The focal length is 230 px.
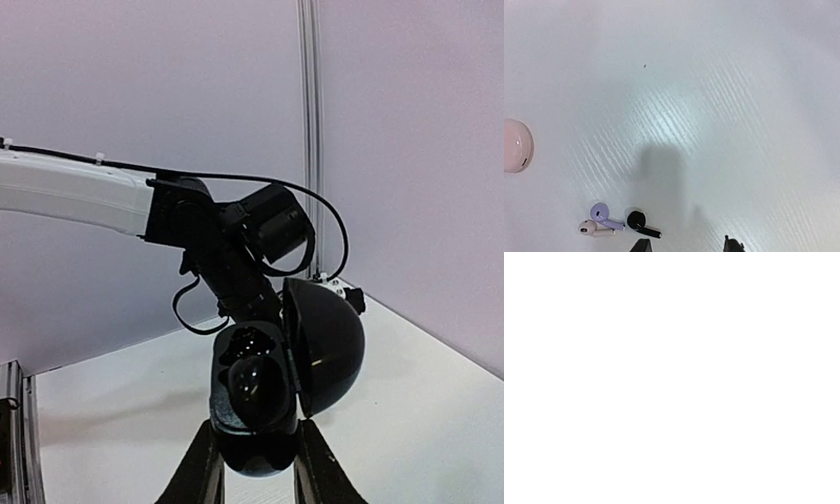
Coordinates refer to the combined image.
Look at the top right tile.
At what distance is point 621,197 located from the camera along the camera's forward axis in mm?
186

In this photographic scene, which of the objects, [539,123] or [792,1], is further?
[792,1]

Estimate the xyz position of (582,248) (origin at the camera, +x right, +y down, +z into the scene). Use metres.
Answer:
(-0.085, 0.112, 0.180)

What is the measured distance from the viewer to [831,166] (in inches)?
7.73

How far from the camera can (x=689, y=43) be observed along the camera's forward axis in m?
0.200

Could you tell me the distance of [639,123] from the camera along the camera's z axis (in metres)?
0.192

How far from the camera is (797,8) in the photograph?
21.0 cm

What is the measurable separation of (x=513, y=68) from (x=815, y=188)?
33.2 cm

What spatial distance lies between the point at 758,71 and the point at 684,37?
0.254 ft

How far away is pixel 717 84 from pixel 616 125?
9.5cm

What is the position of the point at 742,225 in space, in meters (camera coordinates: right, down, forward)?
(0.063, 0.090, 0.188)

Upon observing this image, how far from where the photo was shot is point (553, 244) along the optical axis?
0.585 feet

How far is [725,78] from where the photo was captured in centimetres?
19.8

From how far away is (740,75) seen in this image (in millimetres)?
199

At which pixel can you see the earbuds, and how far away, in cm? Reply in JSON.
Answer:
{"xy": [636, 221], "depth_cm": 18.0}

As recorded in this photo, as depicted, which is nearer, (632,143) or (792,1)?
(632,143)

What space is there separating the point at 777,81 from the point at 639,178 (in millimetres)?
156
